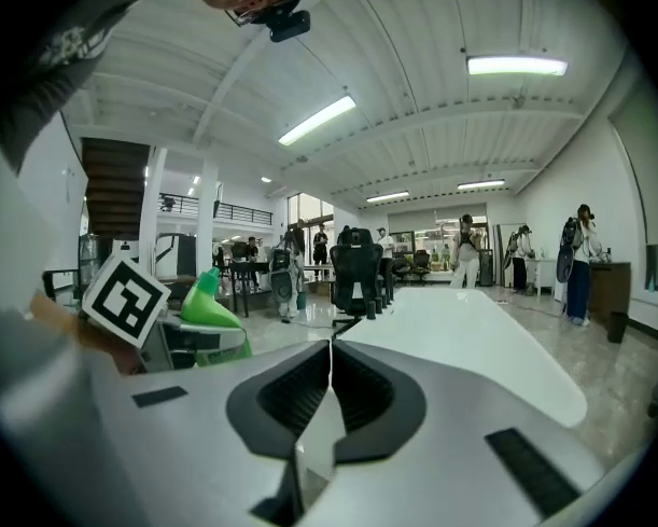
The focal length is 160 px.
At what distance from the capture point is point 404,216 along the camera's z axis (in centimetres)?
480.4

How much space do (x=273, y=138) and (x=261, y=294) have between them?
8.964 feet

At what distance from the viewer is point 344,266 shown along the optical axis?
5.253ft

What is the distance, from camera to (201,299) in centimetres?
16.9

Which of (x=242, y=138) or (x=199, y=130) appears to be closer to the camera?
(x=199, y=130)

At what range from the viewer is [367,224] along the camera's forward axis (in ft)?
17.719

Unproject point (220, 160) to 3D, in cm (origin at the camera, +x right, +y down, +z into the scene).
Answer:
(-188.8, -178.9, 221.9)

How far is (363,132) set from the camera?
2.144 meters

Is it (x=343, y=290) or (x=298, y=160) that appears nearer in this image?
(x=343, y=290)

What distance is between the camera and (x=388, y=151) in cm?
264.6

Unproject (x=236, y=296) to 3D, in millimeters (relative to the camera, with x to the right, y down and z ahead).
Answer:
(-1641, 597, 2633)

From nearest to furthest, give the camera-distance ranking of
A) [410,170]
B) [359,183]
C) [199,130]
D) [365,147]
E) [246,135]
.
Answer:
[199,130], [246,135], [365,147], [410,170], [359,183]

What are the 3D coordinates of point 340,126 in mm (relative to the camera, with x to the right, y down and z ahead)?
(186, -2128, 2077)

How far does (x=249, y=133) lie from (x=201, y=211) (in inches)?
58.50

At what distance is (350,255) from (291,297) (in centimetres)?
133.0

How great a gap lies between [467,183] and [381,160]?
212.3cm

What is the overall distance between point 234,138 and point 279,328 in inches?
123.32

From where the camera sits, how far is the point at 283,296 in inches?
94.33

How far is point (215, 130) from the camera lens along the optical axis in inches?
72.26

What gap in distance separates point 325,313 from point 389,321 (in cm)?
205.0

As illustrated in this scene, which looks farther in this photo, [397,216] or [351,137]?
[397,216]

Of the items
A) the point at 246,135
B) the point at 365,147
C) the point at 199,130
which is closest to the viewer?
the point at 199,130

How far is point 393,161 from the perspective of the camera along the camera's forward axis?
295.6 centimetres
